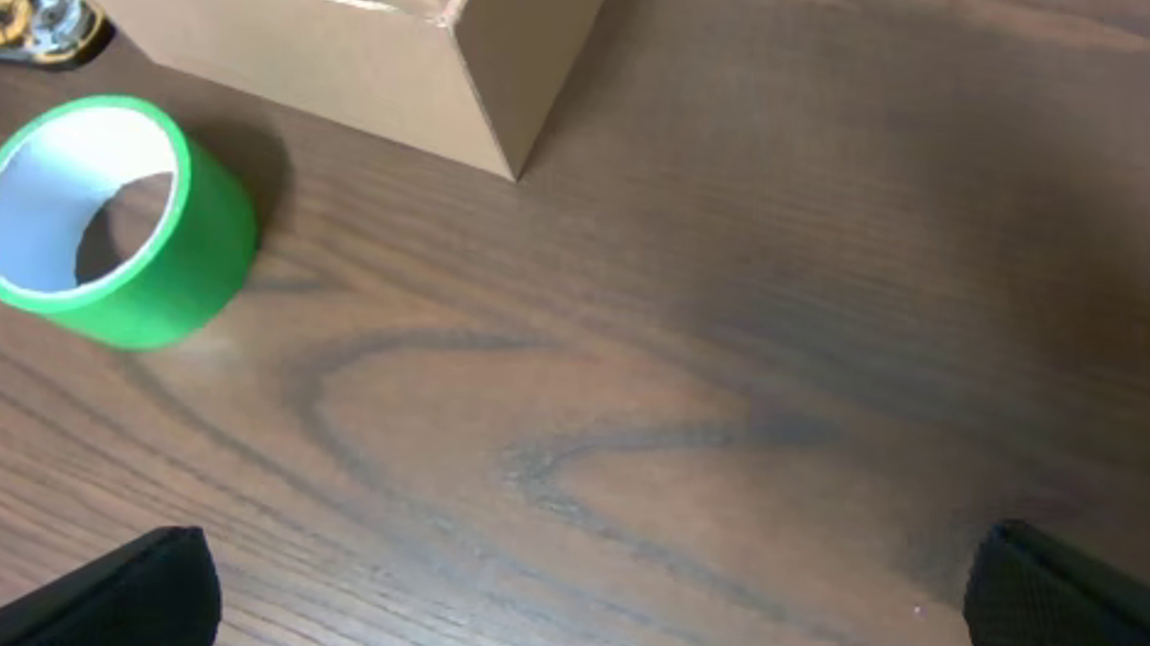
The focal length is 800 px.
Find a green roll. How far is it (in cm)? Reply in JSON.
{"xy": [101, 143], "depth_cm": 32.0}
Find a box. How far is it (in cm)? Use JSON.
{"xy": [434, 79], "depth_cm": 26.6}
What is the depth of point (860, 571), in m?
0.263
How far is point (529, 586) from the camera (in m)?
0.273
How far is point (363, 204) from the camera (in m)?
0.331
